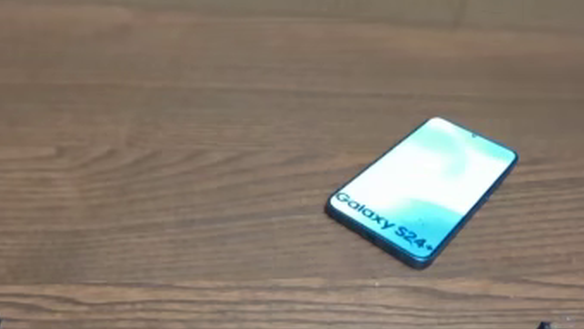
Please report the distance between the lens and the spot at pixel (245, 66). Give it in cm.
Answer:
51.0 centimeters
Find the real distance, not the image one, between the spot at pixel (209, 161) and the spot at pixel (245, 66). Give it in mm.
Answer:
146 millimeters
